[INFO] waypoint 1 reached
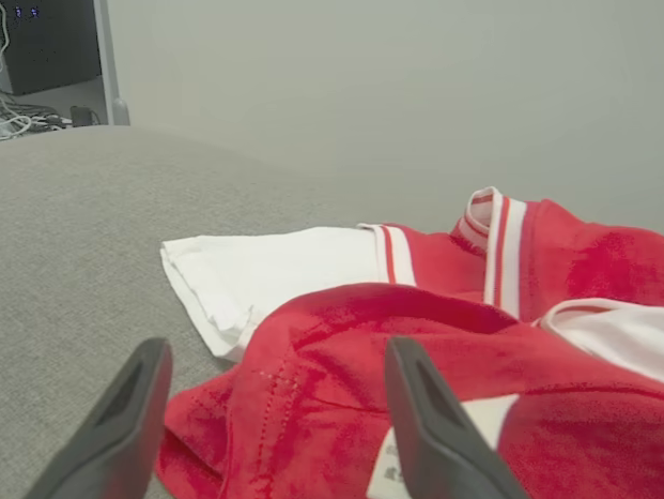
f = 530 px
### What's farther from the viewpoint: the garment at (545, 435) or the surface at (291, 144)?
surface at (291, 144)

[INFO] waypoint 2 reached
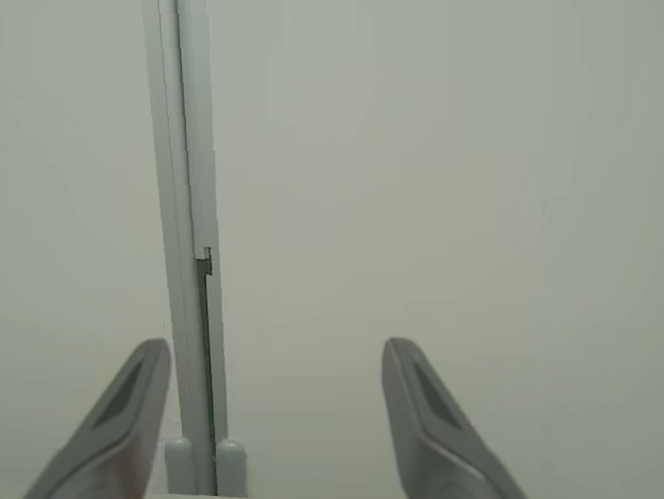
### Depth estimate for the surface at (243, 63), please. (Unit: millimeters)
599

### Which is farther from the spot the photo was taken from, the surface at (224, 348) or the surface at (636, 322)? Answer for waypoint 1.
surface at (224, 348)

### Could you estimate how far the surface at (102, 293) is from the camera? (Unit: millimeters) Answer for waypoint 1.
239

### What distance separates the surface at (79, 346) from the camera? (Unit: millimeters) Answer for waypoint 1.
204

